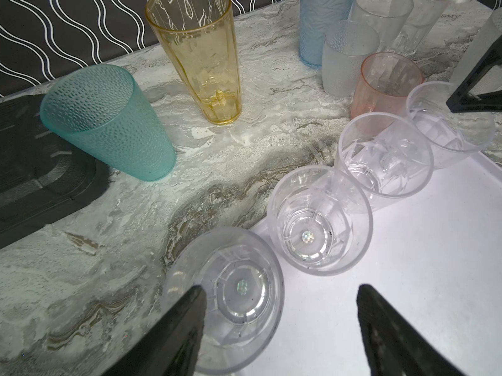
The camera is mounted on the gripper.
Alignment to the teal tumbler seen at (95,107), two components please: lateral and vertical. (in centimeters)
left: 20 / up: 5
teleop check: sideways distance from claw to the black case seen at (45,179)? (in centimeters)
left: 24
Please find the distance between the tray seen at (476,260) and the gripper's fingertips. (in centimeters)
26
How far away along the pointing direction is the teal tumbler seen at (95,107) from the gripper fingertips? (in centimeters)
17
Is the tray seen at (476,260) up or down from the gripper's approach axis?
down
